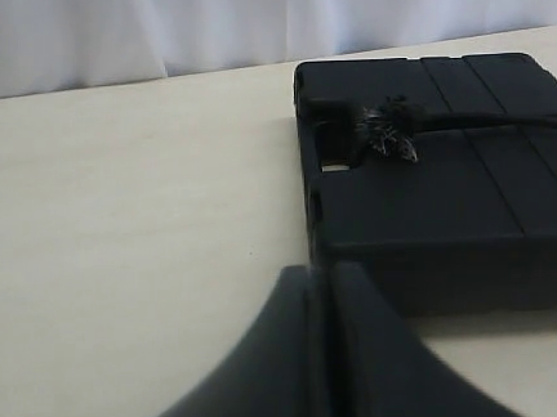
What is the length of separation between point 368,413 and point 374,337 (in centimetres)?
1.9

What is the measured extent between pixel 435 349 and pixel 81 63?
0.45m

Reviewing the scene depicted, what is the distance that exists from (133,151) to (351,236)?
0.27 metres

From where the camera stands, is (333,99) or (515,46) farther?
(515,46)

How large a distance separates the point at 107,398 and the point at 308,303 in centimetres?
27.1

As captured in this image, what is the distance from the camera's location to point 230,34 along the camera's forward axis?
0.65 metres

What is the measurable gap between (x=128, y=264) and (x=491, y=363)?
234 millimetres

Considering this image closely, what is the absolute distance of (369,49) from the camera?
0.70m

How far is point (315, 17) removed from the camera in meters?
0.66

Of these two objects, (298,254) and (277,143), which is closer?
(298,254)

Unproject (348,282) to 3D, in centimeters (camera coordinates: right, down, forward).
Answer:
(1.2, 1.2, 10.6)

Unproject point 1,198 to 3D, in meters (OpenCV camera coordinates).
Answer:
(-0.207, -0.008, 0.496)

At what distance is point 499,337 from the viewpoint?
35.6cm

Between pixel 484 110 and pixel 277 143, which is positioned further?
pixel 277 143

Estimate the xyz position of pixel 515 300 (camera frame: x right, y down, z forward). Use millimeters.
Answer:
(133, 52, 353)

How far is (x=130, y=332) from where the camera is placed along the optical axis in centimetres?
37.7

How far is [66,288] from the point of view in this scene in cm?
41.0

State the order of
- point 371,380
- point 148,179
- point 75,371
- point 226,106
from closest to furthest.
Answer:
1. point 371,380
2. point 75,371
3. point 148,179
4. point 226,106

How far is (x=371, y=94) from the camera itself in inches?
18.91

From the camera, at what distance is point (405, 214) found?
350mm

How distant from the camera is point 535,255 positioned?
335 millimetres

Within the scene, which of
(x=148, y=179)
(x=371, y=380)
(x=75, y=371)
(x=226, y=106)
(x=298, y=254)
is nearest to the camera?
(x=371, y=380)

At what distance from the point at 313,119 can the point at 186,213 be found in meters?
0.12
